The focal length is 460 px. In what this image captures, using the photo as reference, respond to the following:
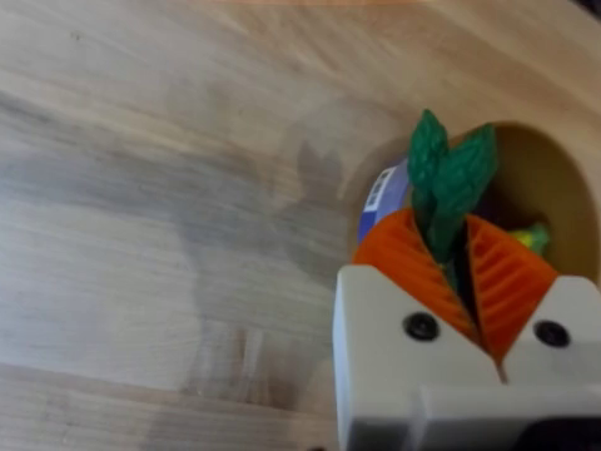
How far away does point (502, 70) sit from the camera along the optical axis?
39.7cm

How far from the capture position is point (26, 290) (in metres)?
0.251

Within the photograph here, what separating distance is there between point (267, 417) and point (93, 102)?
21.9cm

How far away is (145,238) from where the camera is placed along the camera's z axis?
276 mm

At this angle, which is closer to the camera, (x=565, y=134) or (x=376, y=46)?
(x=376, y=46)

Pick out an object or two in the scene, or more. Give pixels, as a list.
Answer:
- green leafy vegetable (448,176)
- bucket (560,188)

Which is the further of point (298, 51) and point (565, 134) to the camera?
point (565, 134)

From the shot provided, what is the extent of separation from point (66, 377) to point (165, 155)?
0.448ft

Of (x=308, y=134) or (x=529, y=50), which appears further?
(x=529, y=50)

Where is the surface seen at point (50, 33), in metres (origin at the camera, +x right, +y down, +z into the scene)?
(-0.142, -0.109, 0.268)

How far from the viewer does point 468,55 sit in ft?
1.261

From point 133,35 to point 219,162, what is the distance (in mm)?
91

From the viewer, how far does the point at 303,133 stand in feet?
1.050

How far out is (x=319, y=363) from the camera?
0.307m

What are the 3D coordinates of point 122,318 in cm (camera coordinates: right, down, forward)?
(-10.2, 5.4, 26.6)

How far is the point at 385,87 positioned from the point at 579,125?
0.219 meters

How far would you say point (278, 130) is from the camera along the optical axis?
31.3 centimetres

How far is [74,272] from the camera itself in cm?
26.0
